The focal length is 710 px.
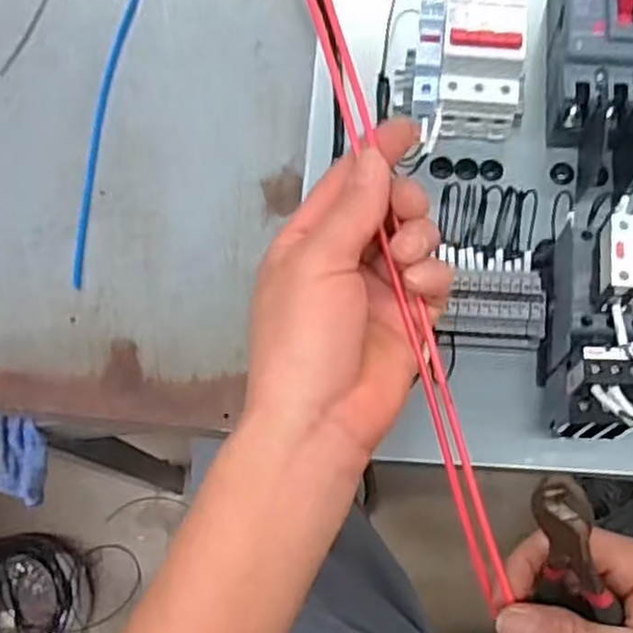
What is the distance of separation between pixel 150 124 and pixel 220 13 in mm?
108

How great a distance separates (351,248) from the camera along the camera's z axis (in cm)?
31.5

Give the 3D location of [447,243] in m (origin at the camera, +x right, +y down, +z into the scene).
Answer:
(0.090, -0.044, 0.485)

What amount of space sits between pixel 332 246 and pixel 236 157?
283 mm

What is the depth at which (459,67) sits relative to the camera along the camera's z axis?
0.504 m

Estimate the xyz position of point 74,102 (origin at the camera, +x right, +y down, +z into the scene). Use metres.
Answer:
(-0.182, -0.156, 0.602)

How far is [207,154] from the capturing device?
1.891 feet

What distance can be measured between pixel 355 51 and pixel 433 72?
8.8 cm

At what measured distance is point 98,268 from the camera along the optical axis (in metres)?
0.548

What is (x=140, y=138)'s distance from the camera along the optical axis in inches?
23.13

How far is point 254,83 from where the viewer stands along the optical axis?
592mm

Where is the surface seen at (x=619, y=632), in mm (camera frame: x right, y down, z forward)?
(140, 145, 296)

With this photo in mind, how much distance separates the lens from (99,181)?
57.5 cm

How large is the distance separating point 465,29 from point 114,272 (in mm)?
294

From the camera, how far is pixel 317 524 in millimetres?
295

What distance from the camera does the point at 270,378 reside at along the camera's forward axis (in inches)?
11.35
